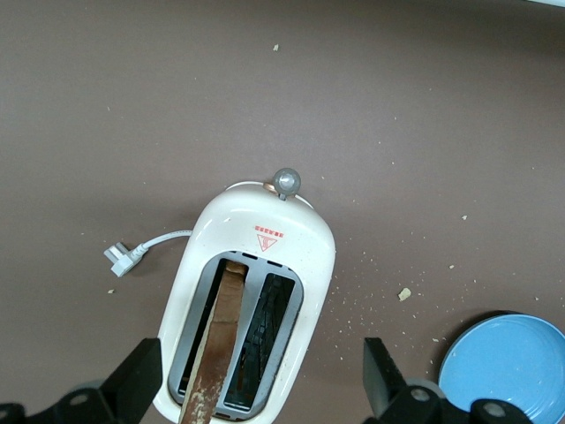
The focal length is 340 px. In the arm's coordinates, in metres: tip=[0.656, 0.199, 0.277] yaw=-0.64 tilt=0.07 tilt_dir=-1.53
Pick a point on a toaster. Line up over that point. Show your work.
Toaster: pixel (265, 238)
Going straight down, the gripper lands at: (266, 268)
Offset right in the image ≈ 0.000 m
Offset up in the image ≈ 0.026 m
Image right, in the arm's axes = (cos(yaw), sin(yaw)) = (cos(-0.64), sin(-0.64)) = (0.802, -0.597)
Image up, in the arm's axes = (-sin(yaw), cos(yaw)) = (0.597, 0.802)
Move = offset right · image right + offset up · image up = 0.000 · (0.802, -0.597) + 0.026 · (0.597, 0.802) = (0.016, 0.021) m
Target = tip + move = (0.656, 0.199) + (0.016, 0.021) = (0.672, 0.220) m
Distance to move = √(0.016² + 0.021²) = 0.026 m
Lined up before moving (within 0.02 m)? 0.026 ≥ 0.02, so no
